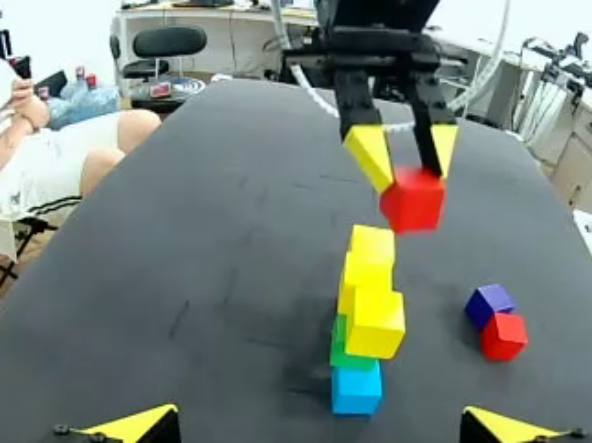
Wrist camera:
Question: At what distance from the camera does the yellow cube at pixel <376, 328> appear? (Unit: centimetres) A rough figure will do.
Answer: 22 centimetres

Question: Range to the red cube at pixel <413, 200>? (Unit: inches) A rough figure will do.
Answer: 9 inches

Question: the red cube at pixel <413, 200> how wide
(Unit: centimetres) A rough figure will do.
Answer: 4 centimetres

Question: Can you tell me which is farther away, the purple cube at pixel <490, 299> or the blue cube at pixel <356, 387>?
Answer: the purple cube

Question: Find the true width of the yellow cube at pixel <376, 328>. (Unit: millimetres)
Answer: 32 millimetres

